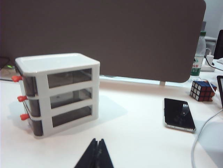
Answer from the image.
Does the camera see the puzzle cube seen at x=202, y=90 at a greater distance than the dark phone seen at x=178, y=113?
Yes.
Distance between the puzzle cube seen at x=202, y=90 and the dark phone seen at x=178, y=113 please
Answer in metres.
0.159 m.
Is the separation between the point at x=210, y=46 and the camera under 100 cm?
No.
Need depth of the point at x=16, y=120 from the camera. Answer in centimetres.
40.7 cm.
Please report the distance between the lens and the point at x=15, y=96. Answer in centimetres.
52.8 cm.
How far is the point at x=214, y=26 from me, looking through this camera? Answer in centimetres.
314.8 cm.
